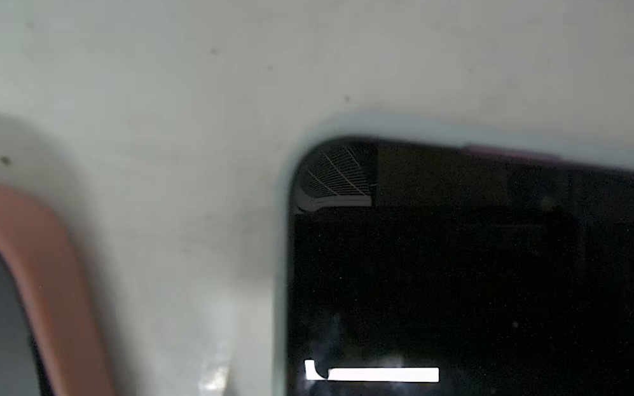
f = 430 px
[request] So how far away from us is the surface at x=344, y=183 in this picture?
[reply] That's 0.08 m.
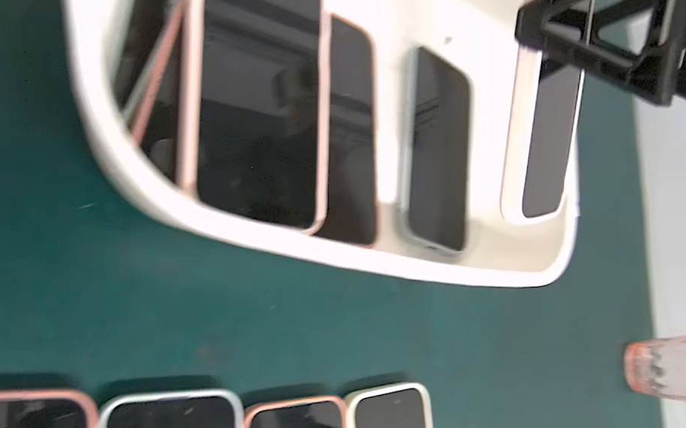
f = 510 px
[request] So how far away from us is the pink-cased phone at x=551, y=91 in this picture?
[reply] That's 0.28 m.
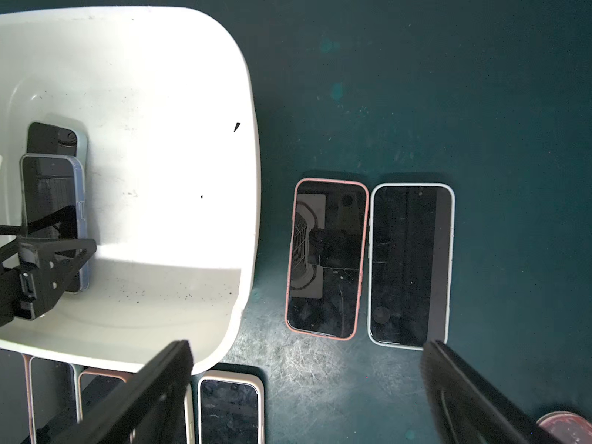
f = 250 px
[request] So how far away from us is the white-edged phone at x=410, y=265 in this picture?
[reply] That's 0.25 m.
